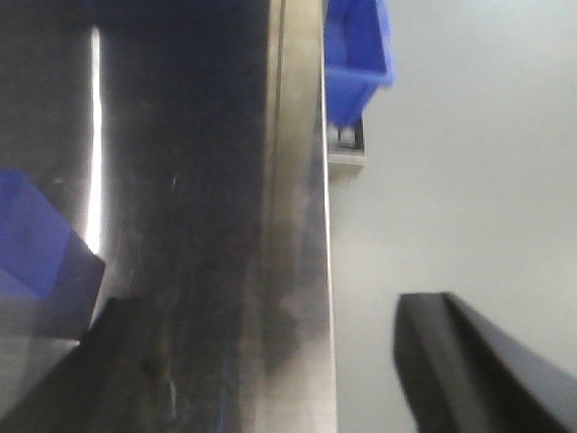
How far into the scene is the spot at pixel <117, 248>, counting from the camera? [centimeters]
30.2 centimeters
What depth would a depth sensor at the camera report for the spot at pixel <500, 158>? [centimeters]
124.4 centimeters
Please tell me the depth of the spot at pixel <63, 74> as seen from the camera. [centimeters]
36.0 centimeters
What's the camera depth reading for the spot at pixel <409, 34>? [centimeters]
143.5 centimeters
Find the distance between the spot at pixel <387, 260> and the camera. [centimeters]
104.8 centimeters
